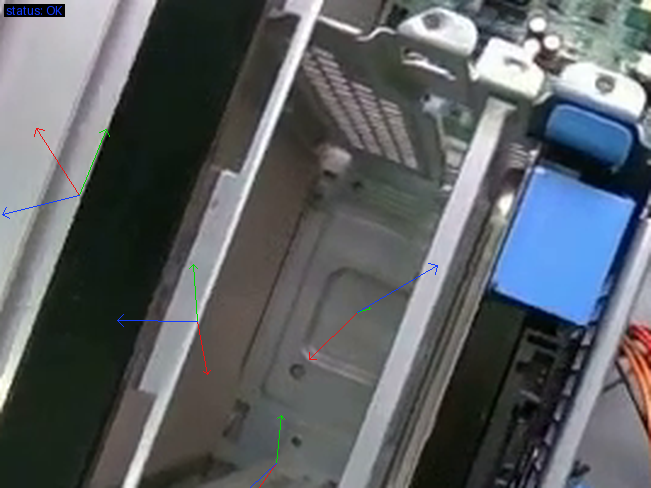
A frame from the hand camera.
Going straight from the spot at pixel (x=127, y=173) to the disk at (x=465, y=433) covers 81 mm.
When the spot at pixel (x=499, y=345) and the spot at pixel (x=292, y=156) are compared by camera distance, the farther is the spot at pixel (x=292, y=156).
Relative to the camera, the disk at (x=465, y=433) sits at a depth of 188 mm.
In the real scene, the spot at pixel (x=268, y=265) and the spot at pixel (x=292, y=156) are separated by 42 mm, point to point.
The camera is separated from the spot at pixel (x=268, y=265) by 324 mm.
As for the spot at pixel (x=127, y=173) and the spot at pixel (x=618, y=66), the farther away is the spot at pixel (x=618, y=66).
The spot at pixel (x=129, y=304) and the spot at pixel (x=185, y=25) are 52 mm apart.
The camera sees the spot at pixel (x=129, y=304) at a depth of 181 mm.
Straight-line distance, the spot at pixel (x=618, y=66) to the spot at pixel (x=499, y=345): 171 mm.
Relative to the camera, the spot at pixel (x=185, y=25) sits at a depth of 185 mm.
